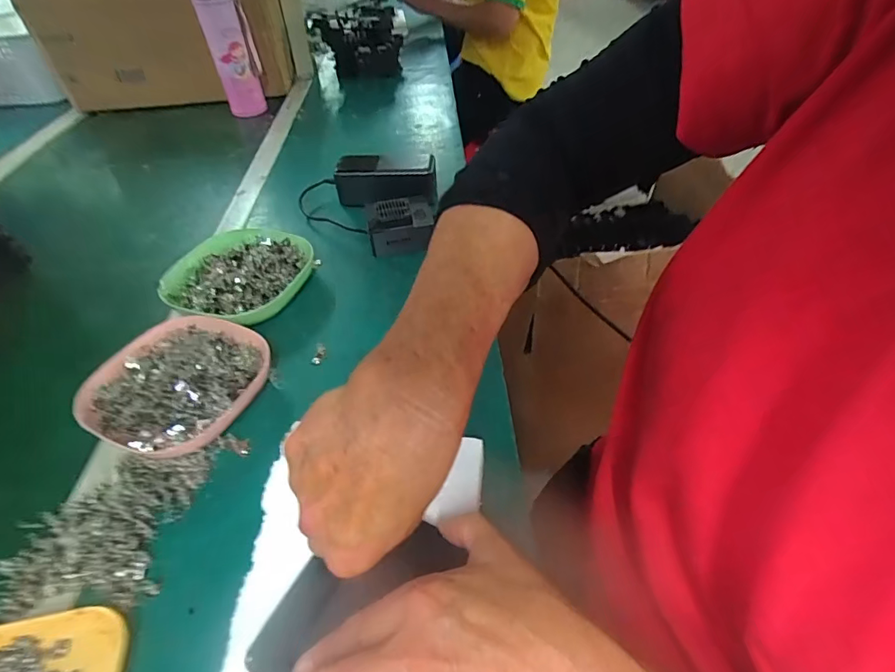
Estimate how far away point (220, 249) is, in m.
0.503
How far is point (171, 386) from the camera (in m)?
0.390
